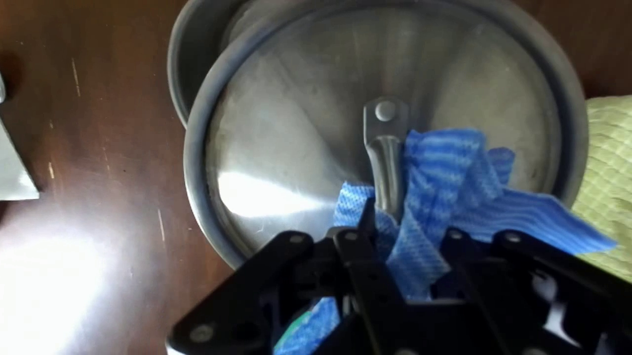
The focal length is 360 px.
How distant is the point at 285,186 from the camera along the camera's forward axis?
188mm

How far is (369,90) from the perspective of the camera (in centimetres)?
15.8

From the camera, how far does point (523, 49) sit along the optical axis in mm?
151

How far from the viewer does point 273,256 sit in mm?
113

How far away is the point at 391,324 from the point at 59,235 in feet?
1.673

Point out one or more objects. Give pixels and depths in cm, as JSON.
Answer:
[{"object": "silver lid", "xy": [296, 132], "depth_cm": 17.4}]

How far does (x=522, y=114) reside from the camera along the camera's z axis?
16.4cm

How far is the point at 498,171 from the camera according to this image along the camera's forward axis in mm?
151

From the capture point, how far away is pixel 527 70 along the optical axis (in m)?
0.155

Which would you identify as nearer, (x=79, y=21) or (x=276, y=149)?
(x=276, y=149)

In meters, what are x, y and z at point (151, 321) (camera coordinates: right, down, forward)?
(-0.236, 0.200, 0.511)

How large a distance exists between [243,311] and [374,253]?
0.046m

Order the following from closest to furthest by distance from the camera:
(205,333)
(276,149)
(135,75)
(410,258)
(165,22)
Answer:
(205,333), (410,258), (276,149), (165,22), (135,75)

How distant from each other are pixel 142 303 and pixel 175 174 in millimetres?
218

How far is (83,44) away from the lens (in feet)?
1.132

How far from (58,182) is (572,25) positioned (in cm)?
53.9

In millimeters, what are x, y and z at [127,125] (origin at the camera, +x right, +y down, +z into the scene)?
(-200, -57, 378)

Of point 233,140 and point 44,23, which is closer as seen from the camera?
point 233,140
